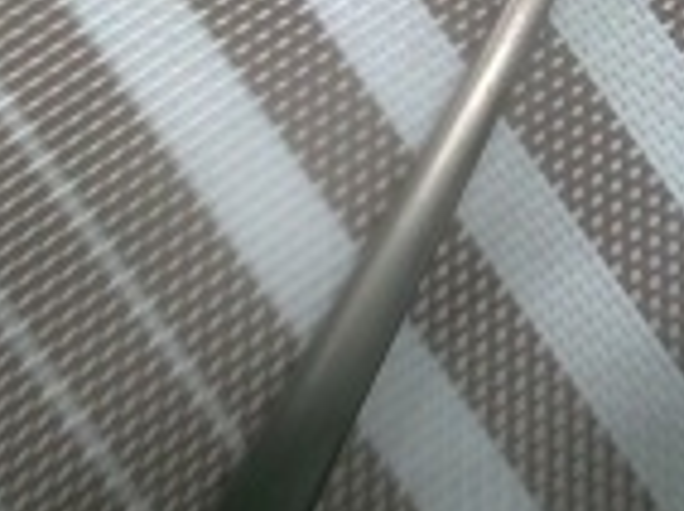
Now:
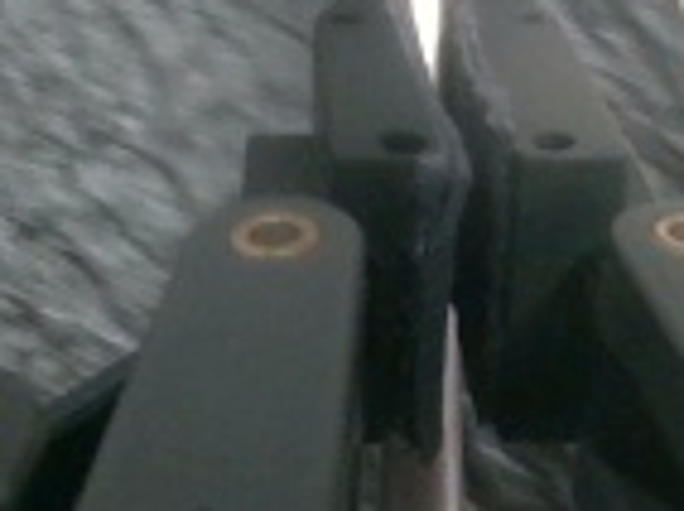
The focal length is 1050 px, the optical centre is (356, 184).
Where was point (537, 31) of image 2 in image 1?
moved
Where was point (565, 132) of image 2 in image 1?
moved
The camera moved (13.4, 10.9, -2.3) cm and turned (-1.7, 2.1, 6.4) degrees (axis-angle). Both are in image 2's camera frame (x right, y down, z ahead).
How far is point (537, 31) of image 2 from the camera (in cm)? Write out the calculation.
Same point in image 1: it moved, so can't triangulate
Estimated depth ≈ 10.2 cm
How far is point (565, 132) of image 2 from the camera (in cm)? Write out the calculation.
Same point in image 1: it moved, so can't triangulate
Estimated depth ≈ 8.6 cm
